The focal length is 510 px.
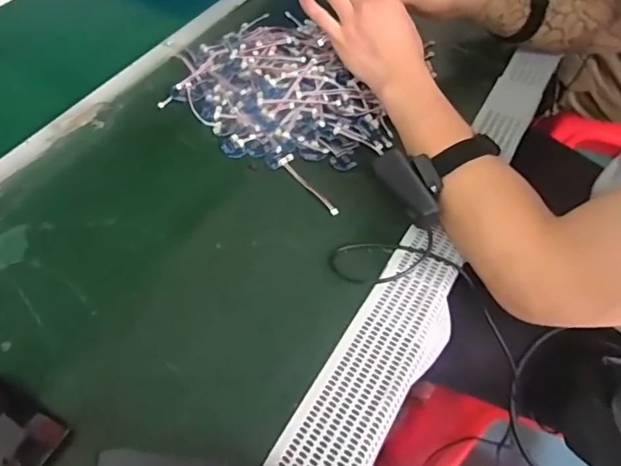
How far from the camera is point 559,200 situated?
0.765m

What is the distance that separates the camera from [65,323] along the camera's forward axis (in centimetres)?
39.7

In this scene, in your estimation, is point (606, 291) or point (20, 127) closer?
point (606, 291)

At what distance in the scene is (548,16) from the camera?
642 mm

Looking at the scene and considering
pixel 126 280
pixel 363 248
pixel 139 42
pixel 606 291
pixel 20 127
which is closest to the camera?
pixel 606 291

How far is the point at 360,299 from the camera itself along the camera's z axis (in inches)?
17.19

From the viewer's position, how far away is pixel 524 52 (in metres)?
0.688

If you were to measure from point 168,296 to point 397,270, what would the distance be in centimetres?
19.7

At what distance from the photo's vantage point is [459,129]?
47.6cm

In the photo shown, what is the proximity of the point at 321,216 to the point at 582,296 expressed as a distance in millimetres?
211

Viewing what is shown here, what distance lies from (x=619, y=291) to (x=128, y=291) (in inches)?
14.21

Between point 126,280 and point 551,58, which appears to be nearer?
point 126,280

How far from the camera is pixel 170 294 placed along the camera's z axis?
0.422m

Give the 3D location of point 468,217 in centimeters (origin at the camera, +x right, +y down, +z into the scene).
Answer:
(12.6, -1.5, 44.1)

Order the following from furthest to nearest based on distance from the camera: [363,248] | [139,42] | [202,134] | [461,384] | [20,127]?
1. [139,42]
2. [20,127]
3. [461,384]
4. [202,134]
5. [363,248]

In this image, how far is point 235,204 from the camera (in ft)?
1.619

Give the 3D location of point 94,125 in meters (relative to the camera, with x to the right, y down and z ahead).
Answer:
(-0.242, -0.120, 0.531)

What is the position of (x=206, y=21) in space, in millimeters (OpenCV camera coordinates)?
(-144, -292, 662)

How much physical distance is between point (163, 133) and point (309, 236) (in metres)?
0.210

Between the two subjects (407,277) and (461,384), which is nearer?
(407,277)

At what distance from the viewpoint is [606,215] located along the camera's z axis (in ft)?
1.240

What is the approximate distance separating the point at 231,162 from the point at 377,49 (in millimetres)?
187

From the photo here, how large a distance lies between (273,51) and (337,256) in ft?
0.908
